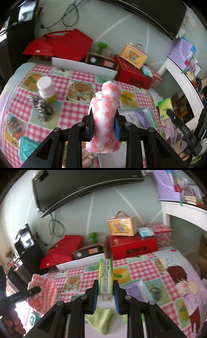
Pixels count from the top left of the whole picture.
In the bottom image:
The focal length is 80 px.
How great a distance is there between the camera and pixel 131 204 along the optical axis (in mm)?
521

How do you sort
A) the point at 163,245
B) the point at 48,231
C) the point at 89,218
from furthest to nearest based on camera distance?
the point at 48,231, the point at 89,218, the point at 163,245

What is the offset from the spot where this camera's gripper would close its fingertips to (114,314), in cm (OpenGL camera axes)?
(2.7, -13.3, -7.9)

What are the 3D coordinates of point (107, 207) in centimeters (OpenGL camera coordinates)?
(1.7, 44.6, -55.7)

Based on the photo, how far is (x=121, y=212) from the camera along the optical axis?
1.782 ft

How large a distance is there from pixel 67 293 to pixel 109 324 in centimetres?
25.9

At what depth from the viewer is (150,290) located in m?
0.244

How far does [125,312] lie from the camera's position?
0.062 meters

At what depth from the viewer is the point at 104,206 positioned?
54.9cm

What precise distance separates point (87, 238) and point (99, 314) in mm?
674

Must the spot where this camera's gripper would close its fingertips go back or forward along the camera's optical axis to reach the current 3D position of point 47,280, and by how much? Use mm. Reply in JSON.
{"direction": "forward", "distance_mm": 55}

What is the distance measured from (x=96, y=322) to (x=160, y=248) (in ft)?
2.088

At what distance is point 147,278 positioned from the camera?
288mm

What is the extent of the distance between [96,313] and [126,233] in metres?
0.521

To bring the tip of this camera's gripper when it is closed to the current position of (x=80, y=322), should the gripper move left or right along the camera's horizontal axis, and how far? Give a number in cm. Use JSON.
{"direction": "left", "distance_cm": 1.9}

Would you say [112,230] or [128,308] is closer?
[128,308]

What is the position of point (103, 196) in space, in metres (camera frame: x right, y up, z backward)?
(-0.010, 0.534, -0.492)

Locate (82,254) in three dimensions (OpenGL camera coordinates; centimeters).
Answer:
(-14.3, 4.4, -48.7)

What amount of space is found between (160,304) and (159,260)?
229 millimetres

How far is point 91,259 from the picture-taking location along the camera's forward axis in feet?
1.619

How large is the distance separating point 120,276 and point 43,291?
0.300 meters

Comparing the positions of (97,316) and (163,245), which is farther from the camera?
(163,245)

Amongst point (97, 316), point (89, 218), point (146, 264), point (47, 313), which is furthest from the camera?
point (89, 218)

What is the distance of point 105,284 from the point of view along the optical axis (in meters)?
0.101

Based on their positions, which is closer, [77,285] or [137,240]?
[77,285]

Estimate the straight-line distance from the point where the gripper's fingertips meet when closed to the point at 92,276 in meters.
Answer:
0.269

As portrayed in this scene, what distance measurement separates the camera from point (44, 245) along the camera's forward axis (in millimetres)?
765
